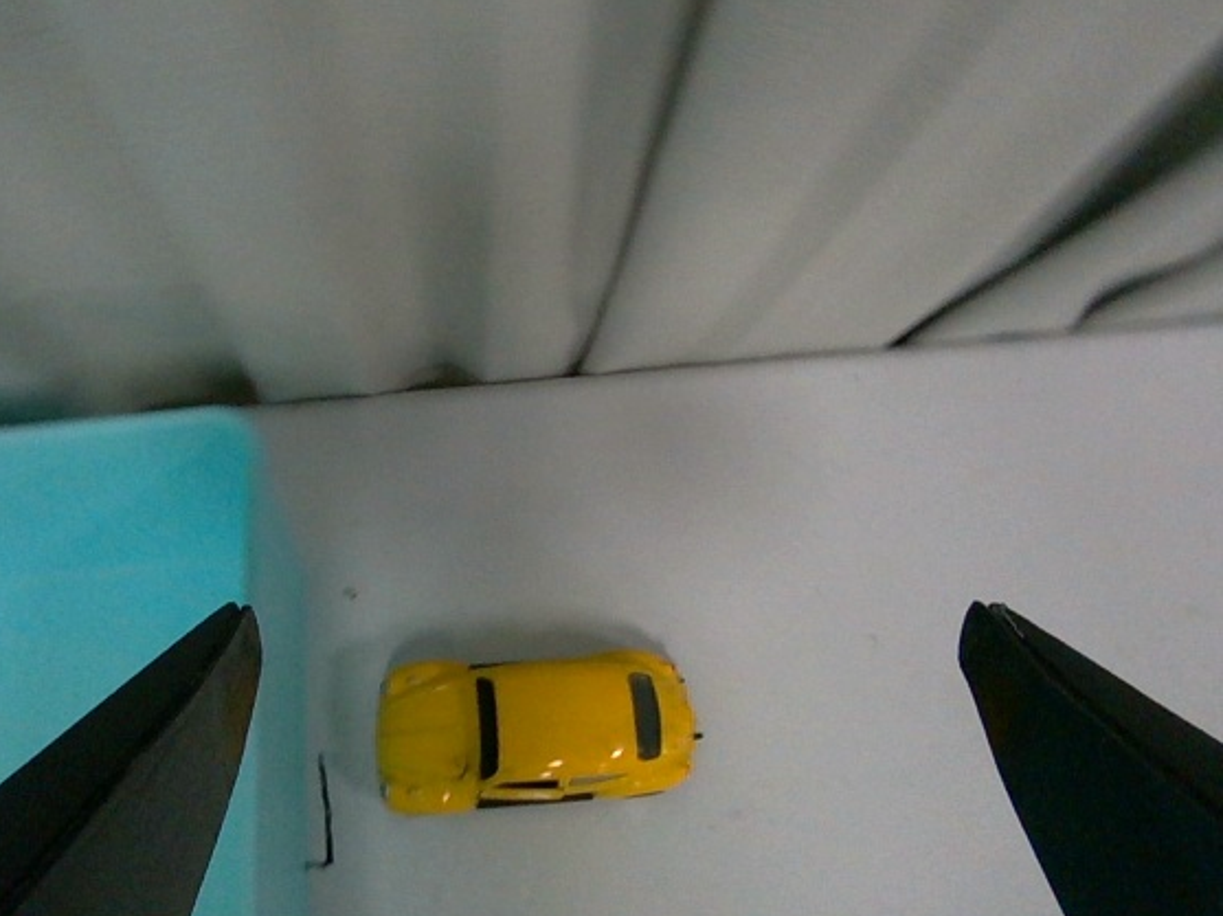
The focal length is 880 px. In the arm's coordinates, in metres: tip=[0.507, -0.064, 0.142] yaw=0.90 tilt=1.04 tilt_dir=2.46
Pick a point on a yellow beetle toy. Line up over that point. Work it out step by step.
Yellow beetle toy: at (534, 730)
Where the gripper would land: (519, 802)
Gap right in the image ≈ 0.004 m
Gap up in the image ≈ 0.018 m
Image right, in the arm's axes = (cos(yaw), sin(yaw)) = (cos(0.90), sin(0.90)) = (0.622, 0.783)
Image up, in the arm's axes = (-sin(yaw), cos(yaw)) = (-0.783, 0.622)
Move = gap right * image right + gap up * image up = 0.004 * (0.622, 0.783) + 0.018 * (-0.783, 0.622) = (-0.012, 0.014) m
New position = tip + move = (0.507, -0.064) + (-0.012, 0.014) = (0.495, -0.050) m
Distance to move = sqrt((-0.012)^2 + 0.014^2) = 0.018 m
Lined up already (within 0.02 m)? 0.018 < 0.02, so yes
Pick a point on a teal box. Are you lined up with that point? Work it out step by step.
Teal box: at (16, 609)
Where the gripper would land: (519, 802)
Gap right in the image ≈ -0.175 m
Gap up in the image ≈ 0.061 m
Image right, in the arm's axes = (cos(yaw), sin(yaw)) = (cos(0.90), sin(0.90)) = (0.622, 0.783)
Image up, in the arm's axes = (-sin(yaw), cos(yaw)) = (-0.783, 0.622)
Move = gap right * image right + gap up * image up = -0.175 * (0.622, 0.783) + 0.061 * (-0.783, 0.622) = (-0.157, -0.099) m
New position = tip + move = (0.507, -0.064) + (-0.157, -0.099) = (0.350, -0.163) m
Distance to move = sqrt((-0.157)^2 + (-0.099)^2) = 0.186 m
Lined up (within 0.02 m)? 0.186 >= 0.02, so no
